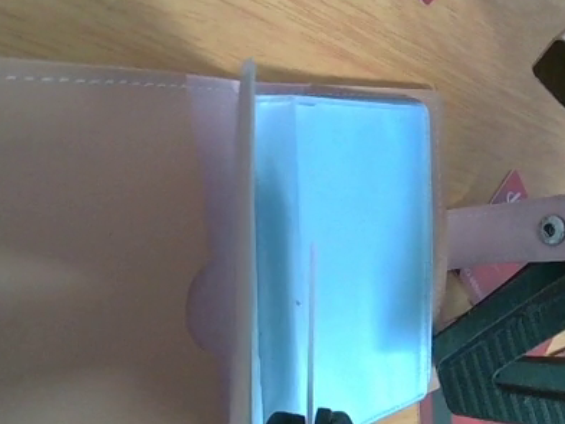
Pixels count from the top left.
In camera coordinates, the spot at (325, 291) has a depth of 15 centimeters.
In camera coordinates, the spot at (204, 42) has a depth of 14 centimeters.
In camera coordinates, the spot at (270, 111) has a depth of 14 centimeters.
